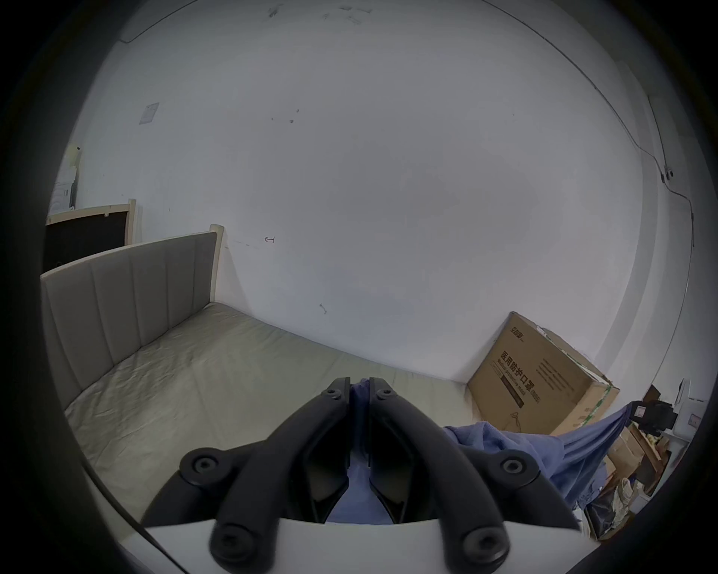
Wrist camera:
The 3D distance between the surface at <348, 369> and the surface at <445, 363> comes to 21 inches.
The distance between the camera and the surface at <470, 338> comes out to 38 inches.
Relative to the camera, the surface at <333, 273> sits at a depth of 36 inches.
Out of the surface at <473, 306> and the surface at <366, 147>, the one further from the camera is the surface at <473, 306>.
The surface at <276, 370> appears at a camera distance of 28 inches.
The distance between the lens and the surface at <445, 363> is 40 inches.
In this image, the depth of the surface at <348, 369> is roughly 34 inches.
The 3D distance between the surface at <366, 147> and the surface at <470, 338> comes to 40 inches.
